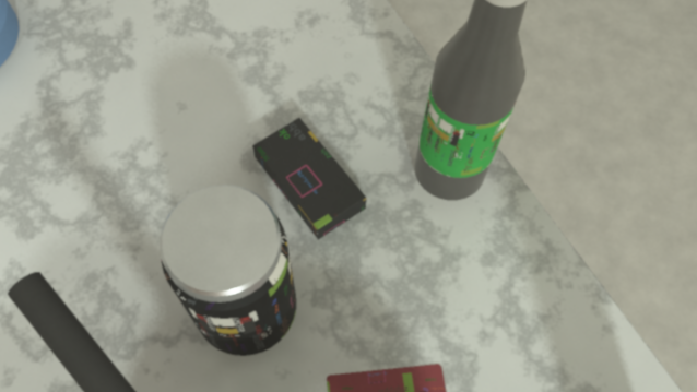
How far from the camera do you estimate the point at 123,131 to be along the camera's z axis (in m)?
0.60

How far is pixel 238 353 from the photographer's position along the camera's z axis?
499mm

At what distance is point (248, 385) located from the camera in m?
0.50

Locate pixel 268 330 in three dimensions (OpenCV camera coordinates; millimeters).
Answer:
(-56, 93, 471)

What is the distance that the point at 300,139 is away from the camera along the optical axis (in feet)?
1.88

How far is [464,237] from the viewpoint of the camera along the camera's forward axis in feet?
1.83

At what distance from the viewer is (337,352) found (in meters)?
0.51

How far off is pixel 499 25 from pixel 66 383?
395 mm

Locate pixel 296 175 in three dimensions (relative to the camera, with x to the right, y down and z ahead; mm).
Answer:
(-43, -17, 557)

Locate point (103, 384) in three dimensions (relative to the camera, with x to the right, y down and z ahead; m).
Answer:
(-0.136, 0.105, 0.372)

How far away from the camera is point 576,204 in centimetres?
163.1

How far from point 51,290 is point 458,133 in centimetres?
28.5

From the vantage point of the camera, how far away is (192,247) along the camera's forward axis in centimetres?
40.3

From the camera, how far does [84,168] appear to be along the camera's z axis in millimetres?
582
